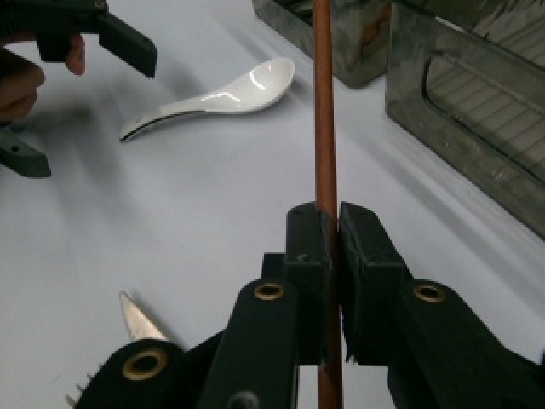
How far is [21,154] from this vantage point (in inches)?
7.06

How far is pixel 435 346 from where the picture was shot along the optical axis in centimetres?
5.4

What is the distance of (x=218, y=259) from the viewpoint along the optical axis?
20.3 centimetres

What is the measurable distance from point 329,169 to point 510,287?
0.122m

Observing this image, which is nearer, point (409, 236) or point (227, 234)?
point (409, 236)

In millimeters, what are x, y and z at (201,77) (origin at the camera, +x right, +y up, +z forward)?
(-57, 103, 302)

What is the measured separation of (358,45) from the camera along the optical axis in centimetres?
22.9

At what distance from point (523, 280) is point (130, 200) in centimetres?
22.3

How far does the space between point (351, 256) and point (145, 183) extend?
197 millimetres

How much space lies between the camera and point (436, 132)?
199mm

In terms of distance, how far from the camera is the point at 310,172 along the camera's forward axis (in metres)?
0.224

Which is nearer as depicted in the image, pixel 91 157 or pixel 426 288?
pixel 426 288

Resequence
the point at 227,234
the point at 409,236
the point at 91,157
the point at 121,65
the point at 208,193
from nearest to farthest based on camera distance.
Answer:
the point at 409,236
the point at 227,234
the point at 208,193
the point at 91,157
the point at 121,65

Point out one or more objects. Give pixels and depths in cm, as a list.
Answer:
- long brown chopstick [322,103]: 11.8 cm

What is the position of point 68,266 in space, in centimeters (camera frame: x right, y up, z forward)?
(-11.8, -3.6, 22.1)

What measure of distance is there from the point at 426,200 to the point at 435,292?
140 millimetres

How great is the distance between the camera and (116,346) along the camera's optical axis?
0.187 metres

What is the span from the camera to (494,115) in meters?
0.214
